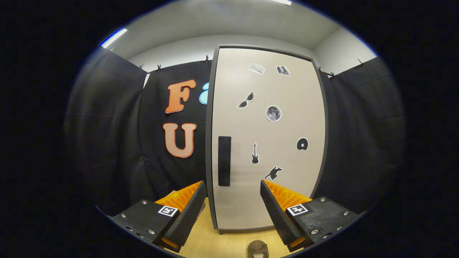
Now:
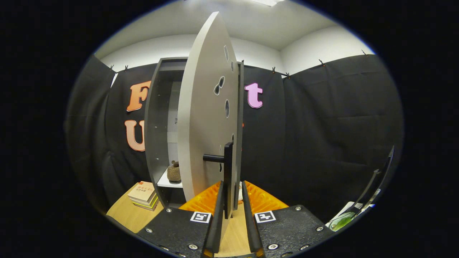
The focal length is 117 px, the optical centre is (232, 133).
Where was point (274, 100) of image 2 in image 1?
hidden
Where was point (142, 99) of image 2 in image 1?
[184, 99]
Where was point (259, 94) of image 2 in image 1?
hidden
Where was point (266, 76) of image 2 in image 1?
hidden
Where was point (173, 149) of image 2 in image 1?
hidden
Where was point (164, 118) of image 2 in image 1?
hidden
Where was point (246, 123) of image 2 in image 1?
hidden
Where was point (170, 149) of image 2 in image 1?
hidden
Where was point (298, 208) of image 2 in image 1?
on the gripper
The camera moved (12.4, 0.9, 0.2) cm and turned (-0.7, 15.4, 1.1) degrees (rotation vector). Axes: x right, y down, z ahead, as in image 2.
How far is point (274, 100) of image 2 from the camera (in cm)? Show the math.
Same point in image 1: hidden, so can't triangulate
Depth ≈ 101.8 cm
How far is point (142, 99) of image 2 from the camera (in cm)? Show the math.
Same point in image 1: (184, 99)
Lens distortion: too large to triangulate
Depth ≈ 67.2 cm
